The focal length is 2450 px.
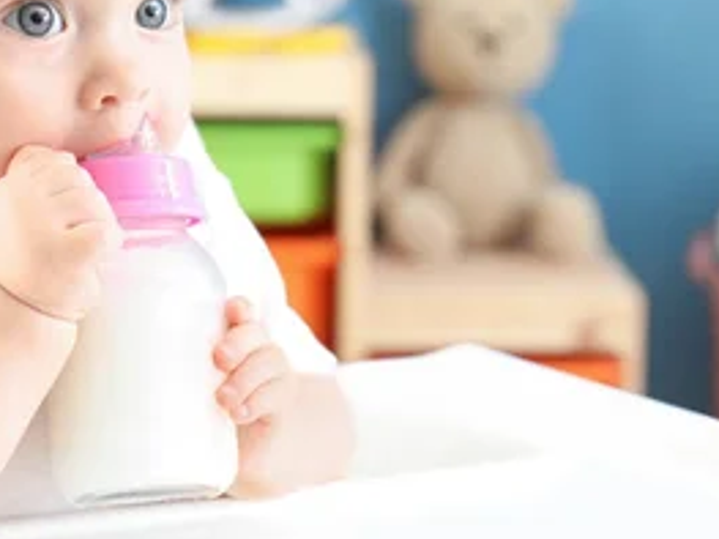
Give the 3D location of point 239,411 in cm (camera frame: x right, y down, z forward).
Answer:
(-4, 4, 77)

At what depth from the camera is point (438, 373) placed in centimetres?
101

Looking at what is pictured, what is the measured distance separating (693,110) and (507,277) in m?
0.47

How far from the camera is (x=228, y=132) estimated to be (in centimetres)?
253

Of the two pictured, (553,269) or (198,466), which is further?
(553,269)

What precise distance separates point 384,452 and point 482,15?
6.12 ft

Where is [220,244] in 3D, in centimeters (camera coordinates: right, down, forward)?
(-5, -1, 95)

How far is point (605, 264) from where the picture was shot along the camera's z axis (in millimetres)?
2740

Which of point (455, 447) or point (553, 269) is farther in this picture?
point (553, 269)

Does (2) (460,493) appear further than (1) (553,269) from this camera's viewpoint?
No

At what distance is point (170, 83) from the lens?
0.79m

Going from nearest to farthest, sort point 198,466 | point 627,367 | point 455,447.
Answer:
point 198,466 → point 455,447 → point 627,367

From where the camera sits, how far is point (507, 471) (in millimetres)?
850

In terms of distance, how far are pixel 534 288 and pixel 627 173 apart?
0.45 metres

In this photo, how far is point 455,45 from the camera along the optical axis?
9.05 ft

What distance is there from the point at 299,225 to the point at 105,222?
1.87 meters

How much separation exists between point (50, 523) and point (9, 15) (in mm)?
163

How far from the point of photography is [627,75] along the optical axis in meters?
2.96

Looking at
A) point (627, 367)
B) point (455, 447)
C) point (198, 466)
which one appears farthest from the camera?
point (627, 367)

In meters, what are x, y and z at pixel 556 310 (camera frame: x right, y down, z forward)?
(0.20, 0.04, 2.55)

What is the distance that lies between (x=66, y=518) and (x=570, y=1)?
2068mm

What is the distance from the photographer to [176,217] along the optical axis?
736 mm

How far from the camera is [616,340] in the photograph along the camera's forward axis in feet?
8.34
